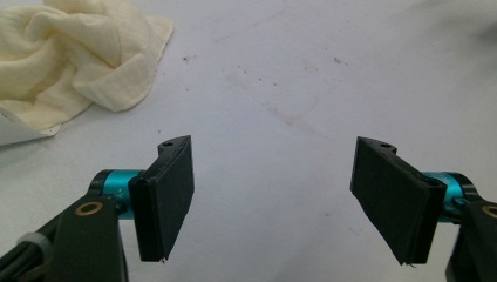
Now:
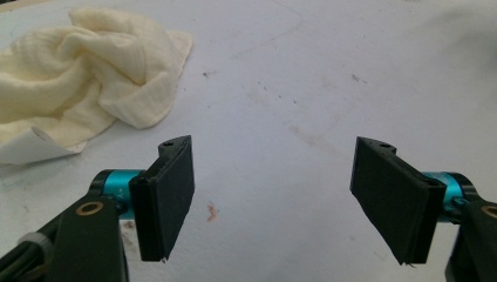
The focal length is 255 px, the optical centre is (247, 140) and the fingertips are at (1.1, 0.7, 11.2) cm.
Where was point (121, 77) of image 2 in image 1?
[95, 59]
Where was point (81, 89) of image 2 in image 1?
[54, 72]
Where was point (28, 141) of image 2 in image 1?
out of view
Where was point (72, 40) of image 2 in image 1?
[40, 19]
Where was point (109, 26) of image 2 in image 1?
[82, 7]
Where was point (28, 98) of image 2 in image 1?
out of view
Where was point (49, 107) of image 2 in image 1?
[20, 90]
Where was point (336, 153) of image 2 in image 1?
[315, 132]
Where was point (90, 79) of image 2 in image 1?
[65, 62]
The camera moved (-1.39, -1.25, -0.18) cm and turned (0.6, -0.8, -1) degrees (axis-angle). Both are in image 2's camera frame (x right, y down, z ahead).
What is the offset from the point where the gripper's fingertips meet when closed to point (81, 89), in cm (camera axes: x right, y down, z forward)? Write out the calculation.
Match in image 1: (54, 72)
Lens distortion: small
With the camera's turn undone = (54, 72) rotated by (-0.6, 0.8, 1) degrees = (61, 72)
Disparity in x = 61 - 81 = -20 px
Pixels from centre = 61 - 247 = -186 px
Depth = (focal length * move right - pixels from centre * move ahead) / disparity = (255 * (-1.39) - (-186) * (-0.18)) / (-20) = (-354.45 - 33.48) / (-20) = -387.93 / (-20) = 19.4 cm
Right of the camera: about -12.8 cm
Down from the camera: about -3.9 cm
From the fingertips = (right, down, depth) - fingertips = (-12.8, -3.9, 19.4) - (1.1, 0.7, 11.2) = (-13.9, -4.6, 8.2) cm
Between the fingers? no
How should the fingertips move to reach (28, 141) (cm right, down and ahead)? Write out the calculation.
Match in image 1: out of view, so can't triangulate
Depth: about 15.6 cm
Right of the camera: about -13.6 cm
Down from the camera: about 0.1 cm
From the fingertips = (right, down, depth) - fingertips = (-13.6, 0.1, 15.6) - (1.1, 0.7, 11.2) = (-14.7, -0.6, 4.4) cm
Between the fingers? no
